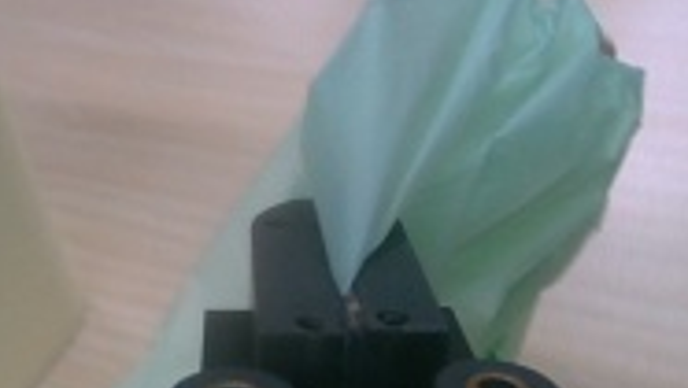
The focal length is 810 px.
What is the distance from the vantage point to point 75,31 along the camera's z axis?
0.458 meters

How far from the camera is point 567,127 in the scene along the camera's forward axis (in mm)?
140

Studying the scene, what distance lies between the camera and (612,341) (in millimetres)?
244

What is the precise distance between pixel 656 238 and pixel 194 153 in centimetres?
18.3

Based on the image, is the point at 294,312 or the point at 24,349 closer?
the point at 294,312

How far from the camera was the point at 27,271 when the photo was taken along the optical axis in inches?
9.43

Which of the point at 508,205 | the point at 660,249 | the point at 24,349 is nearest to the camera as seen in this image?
the point at 508,205

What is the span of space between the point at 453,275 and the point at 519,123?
26mm

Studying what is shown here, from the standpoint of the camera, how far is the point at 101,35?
45.0 cm

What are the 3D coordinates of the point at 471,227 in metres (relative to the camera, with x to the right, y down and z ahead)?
(0.019, 0.005, 0.129)

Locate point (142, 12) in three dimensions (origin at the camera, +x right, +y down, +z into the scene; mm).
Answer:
(-119, -106, 463)

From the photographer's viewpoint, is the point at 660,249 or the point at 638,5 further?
the point at 638,5

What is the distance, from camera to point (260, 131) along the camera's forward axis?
0.352m

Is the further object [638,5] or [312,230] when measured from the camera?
[638,5]

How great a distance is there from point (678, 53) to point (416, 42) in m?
0.249

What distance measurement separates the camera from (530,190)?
135mm

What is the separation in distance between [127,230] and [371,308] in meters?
0.243

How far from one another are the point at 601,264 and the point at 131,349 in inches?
6.11

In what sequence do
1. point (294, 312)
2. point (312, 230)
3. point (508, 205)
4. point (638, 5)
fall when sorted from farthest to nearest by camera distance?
point (638, 5) → point (508, 205) → point (312, 230) → point (294, 312)

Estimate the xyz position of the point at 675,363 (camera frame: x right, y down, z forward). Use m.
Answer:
(0.091, 0.048, 0.236)

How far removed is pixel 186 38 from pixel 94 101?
0.067 metres

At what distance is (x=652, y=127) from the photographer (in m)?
0.320

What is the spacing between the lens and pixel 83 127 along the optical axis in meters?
0.375
